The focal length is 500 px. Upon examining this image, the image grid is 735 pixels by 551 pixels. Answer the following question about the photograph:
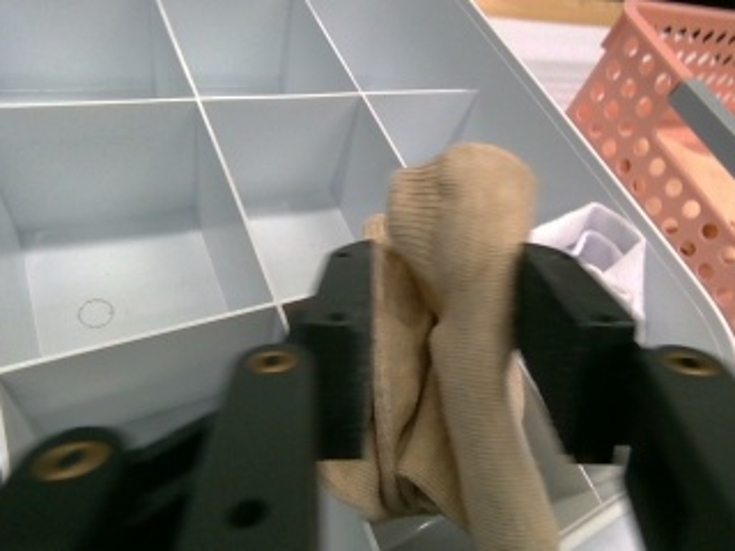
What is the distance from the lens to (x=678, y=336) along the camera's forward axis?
0.158 m

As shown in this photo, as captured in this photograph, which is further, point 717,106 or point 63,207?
point 717,106

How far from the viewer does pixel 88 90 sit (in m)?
0.224

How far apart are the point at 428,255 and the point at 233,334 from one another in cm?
6.3

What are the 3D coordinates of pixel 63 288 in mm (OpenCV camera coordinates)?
(-104, 4, 177)

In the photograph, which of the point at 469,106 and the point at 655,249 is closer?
the point at 655,249

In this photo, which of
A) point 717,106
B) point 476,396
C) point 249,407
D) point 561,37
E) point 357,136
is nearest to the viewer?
point 249,407

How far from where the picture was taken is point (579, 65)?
15.16 inches

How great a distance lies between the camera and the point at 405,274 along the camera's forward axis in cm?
10.9

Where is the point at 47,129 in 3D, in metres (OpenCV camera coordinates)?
(-0.095, -0.044, 0.154)

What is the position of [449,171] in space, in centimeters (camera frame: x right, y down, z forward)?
(1.6, -2.1, 9.9)

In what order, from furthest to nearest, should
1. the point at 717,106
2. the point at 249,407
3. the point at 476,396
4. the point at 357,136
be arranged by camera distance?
1. the point at 717,106
2. the point at 357,136
3. the point at 476,396
4. the point at 249,407

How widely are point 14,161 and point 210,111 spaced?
6.0 centimetres

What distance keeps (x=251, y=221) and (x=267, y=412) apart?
0.533 ft

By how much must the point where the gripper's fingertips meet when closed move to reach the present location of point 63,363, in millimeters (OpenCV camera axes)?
(-84, 12, 2)

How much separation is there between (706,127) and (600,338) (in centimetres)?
21.3

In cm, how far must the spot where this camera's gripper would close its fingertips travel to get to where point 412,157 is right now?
14.0

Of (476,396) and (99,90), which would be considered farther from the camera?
(99,90)

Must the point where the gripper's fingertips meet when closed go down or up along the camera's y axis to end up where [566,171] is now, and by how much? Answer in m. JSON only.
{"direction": "up", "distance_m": 0.048}

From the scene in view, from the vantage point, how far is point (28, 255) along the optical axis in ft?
0.591

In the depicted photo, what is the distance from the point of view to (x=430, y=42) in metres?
0.236

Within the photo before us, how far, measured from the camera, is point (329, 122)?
198 millimetres

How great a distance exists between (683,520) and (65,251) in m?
0.198

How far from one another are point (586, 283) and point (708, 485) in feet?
0.131

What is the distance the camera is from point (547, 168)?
19.4cm

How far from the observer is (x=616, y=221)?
0.168 metres

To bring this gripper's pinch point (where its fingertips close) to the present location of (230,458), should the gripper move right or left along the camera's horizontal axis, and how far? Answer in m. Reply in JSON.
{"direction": "left", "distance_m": 0.031}
